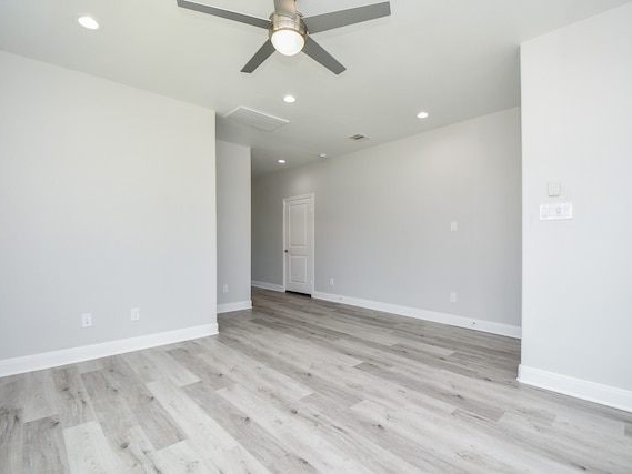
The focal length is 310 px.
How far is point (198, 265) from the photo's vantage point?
11.8 ft

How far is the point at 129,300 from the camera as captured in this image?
3127 millimetres

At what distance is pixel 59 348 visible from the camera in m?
2.78

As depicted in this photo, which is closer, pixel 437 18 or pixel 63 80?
pixel 437 18

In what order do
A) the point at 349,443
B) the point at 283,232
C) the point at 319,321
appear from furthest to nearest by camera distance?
the point at 283,232
the point at 319,321
the point at 349,443

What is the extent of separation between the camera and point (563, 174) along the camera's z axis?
218cm

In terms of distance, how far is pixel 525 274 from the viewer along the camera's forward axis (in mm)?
2344

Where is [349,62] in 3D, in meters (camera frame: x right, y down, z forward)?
(0.29, -1.50, 2.63)

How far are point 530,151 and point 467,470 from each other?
2.19 meters

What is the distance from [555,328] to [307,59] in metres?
2.87

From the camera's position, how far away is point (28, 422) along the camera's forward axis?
1.91m

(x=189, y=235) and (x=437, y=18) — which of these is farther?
(x=189, y=235)

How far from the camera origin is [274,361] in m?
2.82

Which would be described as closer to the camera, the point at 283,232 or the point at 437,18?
the point at 437,18

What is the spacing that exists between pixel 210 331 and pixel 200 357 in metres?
0.72

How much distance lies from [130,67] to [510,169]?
4.05 meters

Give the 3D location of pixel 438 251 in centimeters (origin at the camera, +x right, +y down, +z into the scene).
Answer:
(169, 20, 417)

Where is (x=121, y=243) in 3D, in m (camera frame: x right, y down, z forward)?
(-1.91, 0.07, 3.09)

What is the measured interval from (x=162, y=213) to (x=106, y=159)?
2.30ft

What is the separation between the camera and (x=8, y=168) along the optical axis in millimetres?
2604

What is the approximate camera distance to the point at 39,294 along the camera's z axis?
2.70 m

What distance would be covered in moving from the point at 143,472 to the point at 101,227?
2.29 m

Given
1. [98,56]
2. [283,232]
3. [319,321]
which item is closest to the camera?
[98,56]
